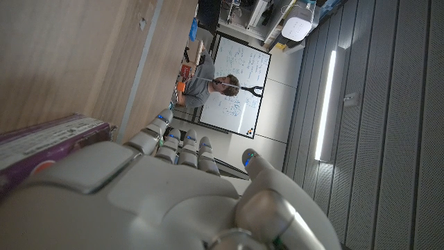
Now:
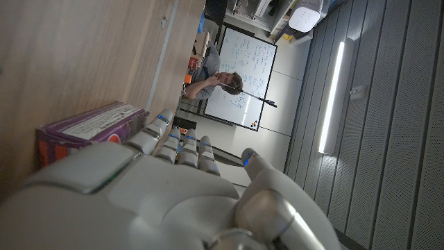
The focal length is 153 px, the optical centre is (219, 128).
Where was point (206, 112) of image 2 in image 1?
[201, 120]
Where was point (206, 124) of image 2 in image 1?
[201, 132]
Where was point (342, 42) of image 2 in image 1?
[333, 51]
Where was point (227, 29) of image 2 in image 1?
[222, 38]
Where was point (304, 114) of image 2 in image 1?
[299, 121]
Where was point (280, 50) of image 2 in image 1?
[274, 58]
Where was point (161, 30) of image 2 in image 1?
[140, 32]
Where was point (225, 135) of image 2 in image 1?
[220, 143]
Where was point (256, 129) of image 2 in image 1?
[252, 137]
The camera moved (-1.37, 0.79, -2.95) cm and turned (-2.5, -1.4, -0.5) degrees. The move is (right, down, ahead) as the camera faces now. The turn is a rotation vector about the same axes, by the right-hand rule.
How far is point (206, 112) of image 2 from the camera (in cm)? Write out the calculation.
In image 1: (201, 120)
Lens distortion: small
With the camera's turn undone = (201, 120) rotated by (2.5, 1.4, 0.5) degrees = (205, 113)
Parallax in x = 205 − 206 = -1 px, too small to triangulate
Estimated depth ≈ 205.0 cm
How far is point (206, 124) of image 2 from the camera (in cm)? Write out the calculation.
In image 1: (201, 132)
Lens distortion: small
With the camera's turn undone = (201, 132) rotated by (2.5, 1.4, 0.5) degrees = (205, 125)
Parallax in x = 205 − 206 = -1 px, too small to triangulate
Estimated depth ≈ 222.5 cm
